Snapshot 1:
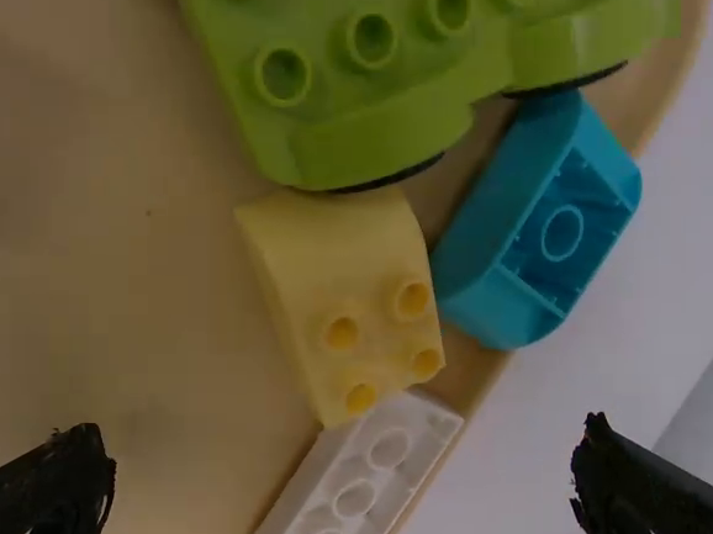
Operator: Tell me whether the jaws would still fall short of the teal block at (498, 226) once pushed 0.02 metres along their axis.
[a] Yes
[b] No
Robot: a
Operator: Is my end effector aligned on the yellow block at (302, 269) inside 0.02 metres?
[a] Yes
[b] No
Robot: b
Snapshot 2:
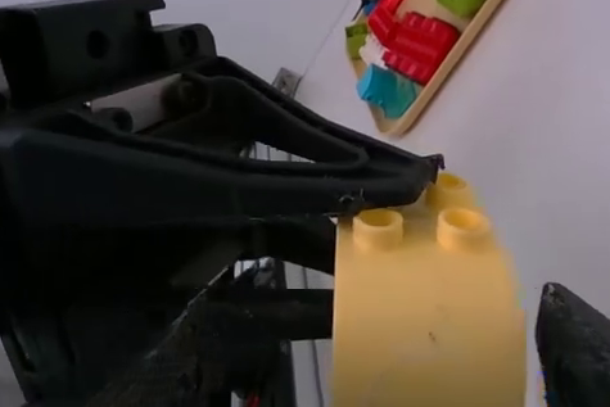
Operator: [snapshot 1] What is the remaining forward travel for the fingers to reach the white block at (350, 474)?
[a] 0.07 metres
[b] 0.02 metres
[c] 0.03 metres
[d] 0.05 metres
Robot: b
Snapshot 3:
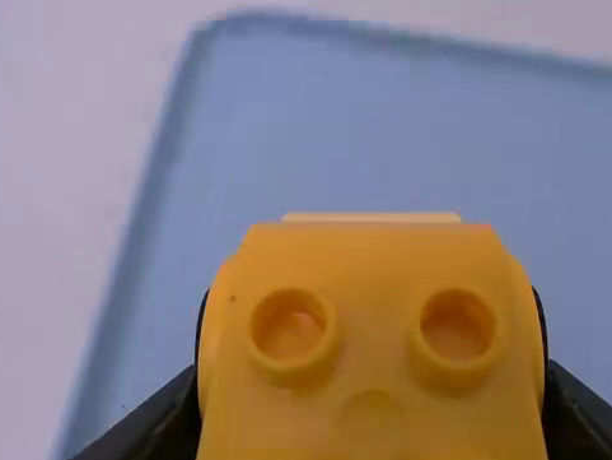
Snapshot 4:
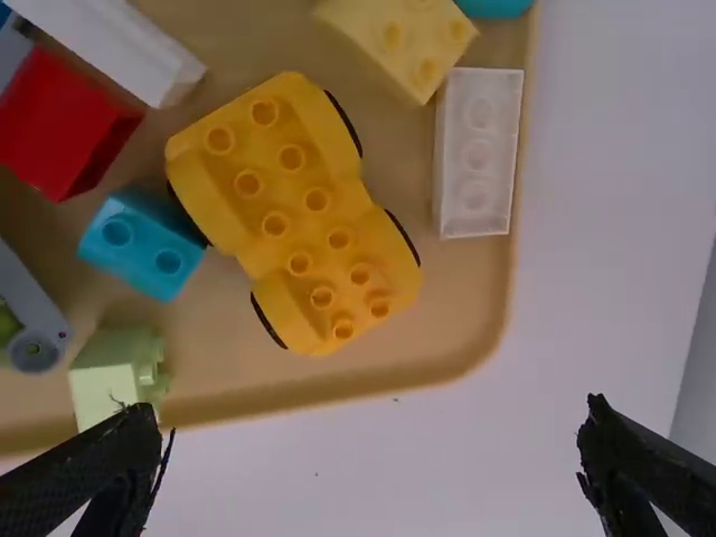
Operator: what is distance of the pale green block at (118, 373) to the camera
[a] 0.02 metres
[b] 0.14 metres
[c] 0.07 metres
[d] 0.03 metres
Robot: b
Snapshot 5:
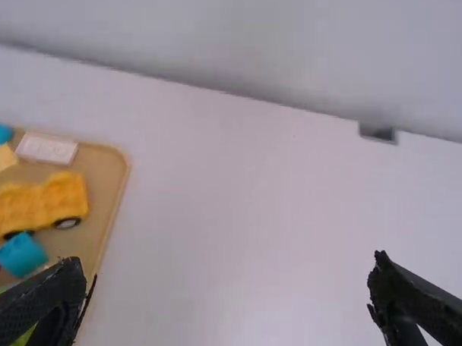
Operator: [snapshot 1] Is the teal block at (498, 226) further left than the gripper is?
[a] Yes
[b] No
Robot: b
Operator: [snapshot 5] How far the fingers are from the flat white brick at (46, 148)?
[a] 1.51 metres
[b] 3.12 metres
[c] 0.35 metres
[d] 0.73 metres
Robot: c
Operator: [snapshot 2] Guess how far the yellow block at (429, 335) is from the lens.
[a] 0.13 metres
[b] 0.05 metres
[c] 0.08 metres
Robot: c
